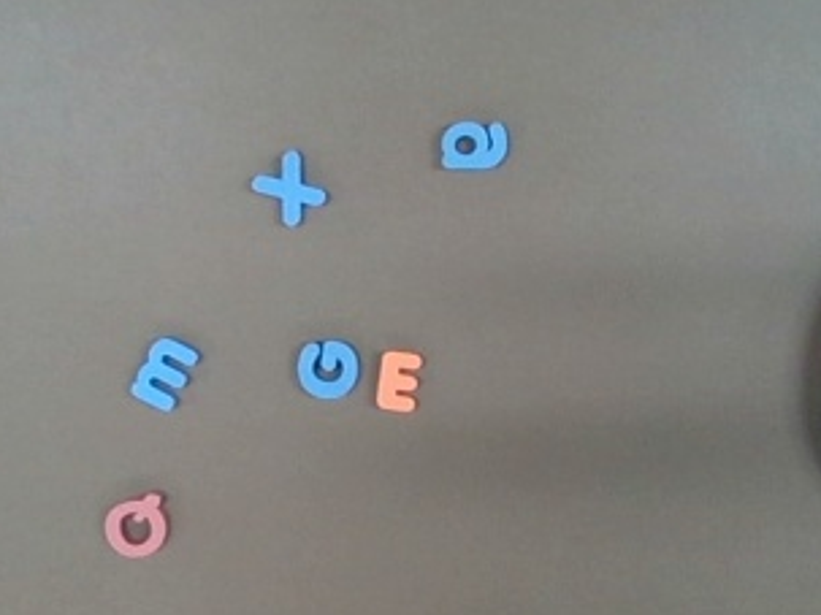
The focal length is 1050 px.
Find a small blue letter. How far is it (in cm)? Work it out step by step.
Pixel: (166, 364)
Edges: (149, 404), (180, 341)
Apparent size = sqrt((180 - 149)^2 + (404 - 341)^2) = 70 px
Real size ≈ 3.8 cm
Depth = focal length * real size / apparent size = 1050 * 3.8 / 70 = 57.0 cm
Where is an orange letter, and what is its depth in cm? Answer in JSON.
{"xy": [396, 377], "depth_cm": 56.8}
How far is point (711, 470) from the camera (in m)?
0.584
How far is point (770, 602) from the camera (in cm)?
59.7
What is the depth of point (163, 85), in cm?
54.3
